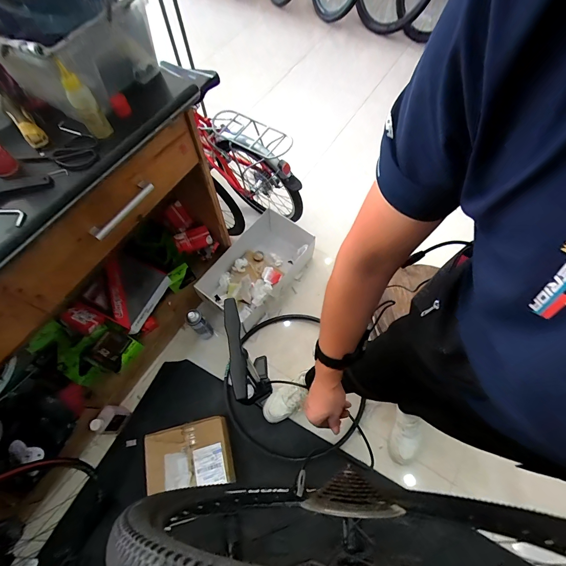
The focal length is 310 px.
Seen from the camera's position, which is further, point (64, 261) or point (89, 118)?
point (64, 261)

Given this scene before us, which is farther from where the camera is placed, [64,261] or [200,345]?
[200,345]

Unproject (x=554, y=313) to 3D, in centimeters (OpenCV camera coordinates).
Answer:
(18.0, 2.0, 20.2)

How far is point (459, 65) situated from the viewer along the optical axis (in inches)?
7.28

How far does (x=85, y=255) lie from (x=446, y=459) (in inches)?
56.71

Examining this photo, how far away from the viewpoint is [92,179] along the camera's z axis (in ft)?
2.031

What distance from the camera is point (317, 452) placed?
43.92 inches

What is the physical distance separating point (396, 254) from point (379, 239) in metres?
0.033

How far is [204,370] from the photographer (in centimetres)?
136.9

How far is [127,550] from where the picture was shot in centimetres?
27.8

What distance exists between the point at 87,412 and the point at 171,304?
47.3 cm

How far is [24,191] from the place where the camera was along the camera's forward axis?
1.875 ft

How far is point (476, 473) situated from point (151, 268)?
1497 mm

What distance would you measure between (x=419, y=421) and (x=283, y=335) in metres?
0.622

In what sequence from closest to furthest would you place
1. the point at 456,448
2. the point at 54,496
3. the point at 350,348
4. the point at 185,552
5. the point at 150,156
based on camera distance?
1. the point at 185,552
2. the point at 350,348
3. the point at 150,156
4. the point at 54,496
5. the point at 456,448

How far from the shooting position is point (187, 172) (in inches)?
36.07

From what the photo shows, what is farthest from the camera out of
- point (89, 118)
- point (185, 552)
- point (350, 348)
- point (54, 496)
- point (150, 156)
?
point (54, 496)

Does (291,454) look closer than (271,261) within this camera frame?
Yes

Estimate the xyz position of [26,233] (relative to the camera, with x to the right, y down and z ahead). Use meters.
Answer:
(-0.470, -0.091, 0.560)

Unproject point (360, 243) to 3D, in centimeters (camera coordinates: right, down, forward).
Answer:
(9.1, -4.6, 36.1)

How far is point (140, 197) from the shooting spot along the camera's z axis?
2.470 feet

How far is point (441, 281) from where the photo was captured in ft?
1.422

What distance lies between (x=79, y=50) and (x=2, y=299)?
1.649 feet
